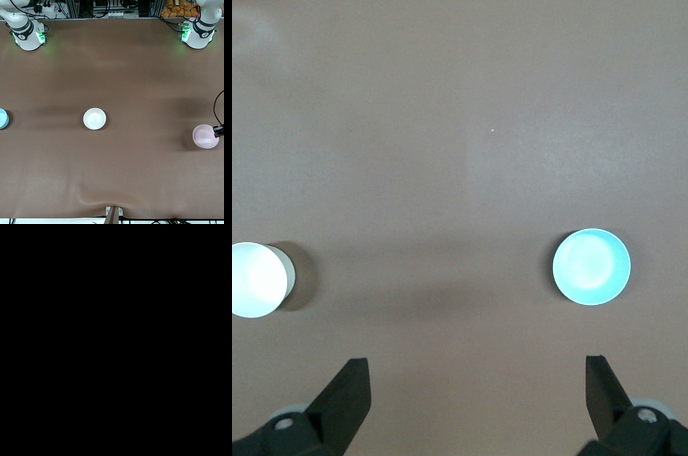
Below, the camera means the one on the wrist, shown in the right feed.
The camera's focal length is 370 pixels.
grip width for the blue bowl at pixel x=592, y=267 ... 11.9 cm
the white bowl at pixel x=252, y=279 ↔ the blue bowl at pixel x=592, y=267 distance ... 54.5 cm
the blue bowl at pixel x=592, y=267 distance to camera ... 59.8 cm
